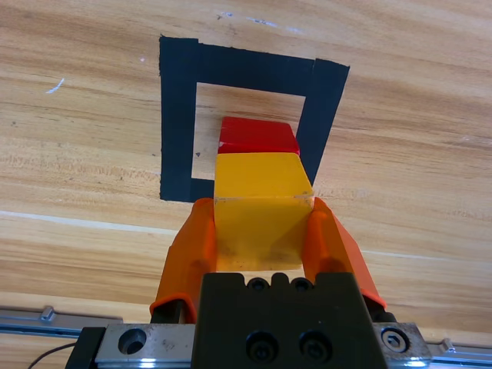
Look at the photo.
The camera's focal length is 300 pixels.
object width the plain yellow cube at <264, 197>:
3.9 centimeters.
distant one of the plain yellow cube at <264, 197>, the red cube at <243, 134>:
The red cube.
